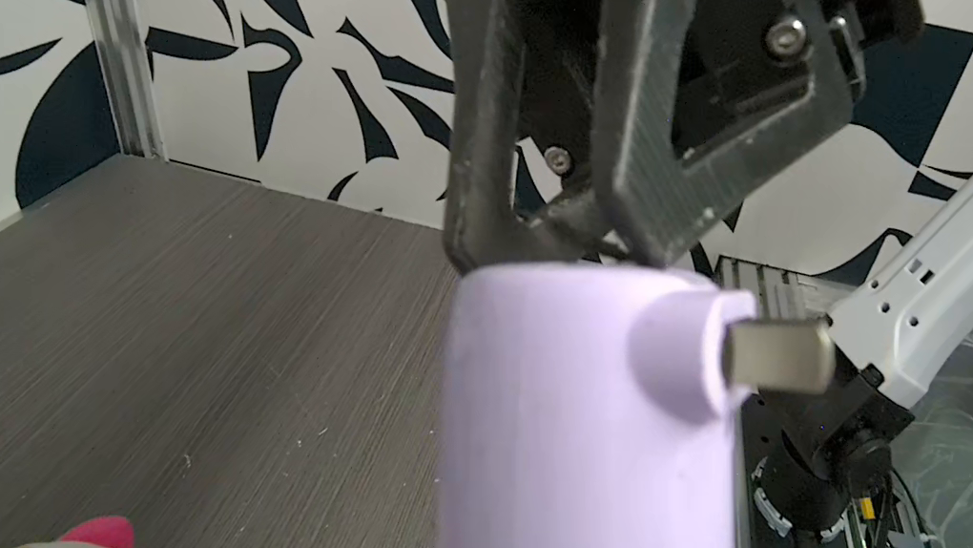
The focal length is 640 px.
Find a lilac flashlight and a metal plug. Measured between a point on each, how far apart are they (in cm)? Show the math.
Lilac flashlight: at (579, 530), depth ~ 6.7 cm
Metal plug: at (774, 353), depth ~ 6.6 cm
Offset across the image ~ 2.6 cm
Depth offset = 6.7 - 6.6 = 0.1 cm
Straight-line distance = sqrt(offset across the image**2 + depth offset**2) = sqrt(2.6**2 + 0.1**2) = 2.6 cm
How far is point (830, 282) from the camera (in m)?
0.773
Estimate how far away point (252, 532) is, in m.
0.419
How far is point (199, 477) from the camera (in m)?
0.445
